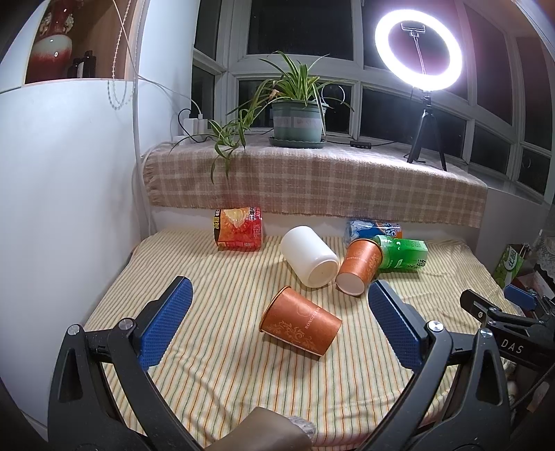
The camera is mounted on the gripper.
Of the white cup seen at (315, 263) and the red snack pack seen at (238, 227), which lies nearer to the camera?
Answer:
Looks like the white cup.
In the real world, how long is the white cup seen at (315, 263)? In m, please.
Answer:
About 0.114 m, I think.
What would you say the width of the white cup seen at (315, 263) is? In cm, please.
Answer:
About 6.8 cm.
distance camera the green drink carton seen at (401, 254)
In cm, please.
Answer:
Maybe 36.0 cm.
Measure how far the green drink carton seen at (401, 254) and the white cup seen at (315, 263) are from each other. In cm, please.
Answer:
Straight line: 18.7 cm.
